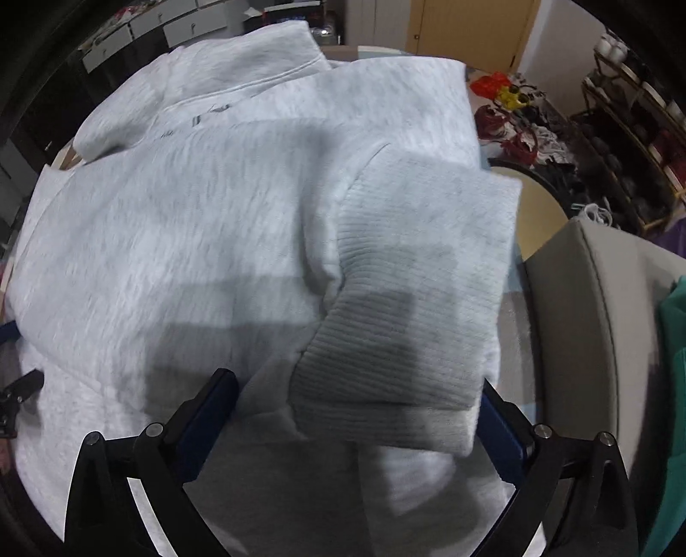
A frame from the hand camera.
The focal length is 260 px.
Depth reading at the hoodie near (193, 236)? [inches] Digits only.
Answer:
4.4
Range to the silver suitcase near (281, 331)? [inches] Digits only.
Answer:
silver suitcase not found
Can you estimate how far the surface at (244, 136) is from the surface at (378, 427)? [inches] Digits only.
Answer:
5.9
